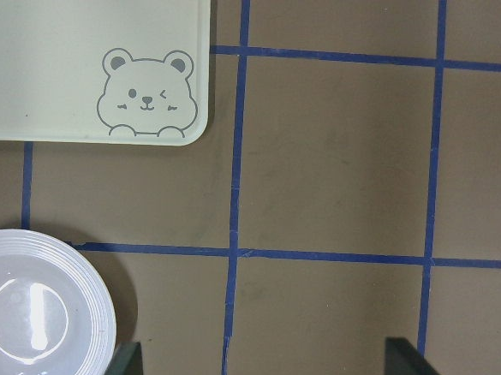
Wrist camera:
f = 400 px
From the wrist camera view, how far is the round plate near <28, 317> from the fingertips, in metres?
Estimated at 0.404 metres.

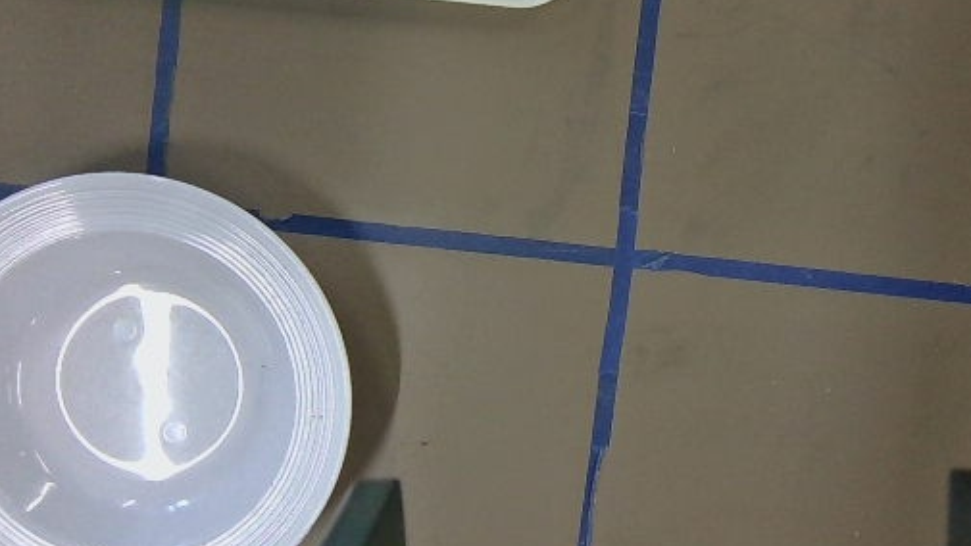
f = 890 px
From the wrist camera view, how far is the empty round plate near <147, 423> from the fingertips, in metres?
Estimated at 0.401 metres.

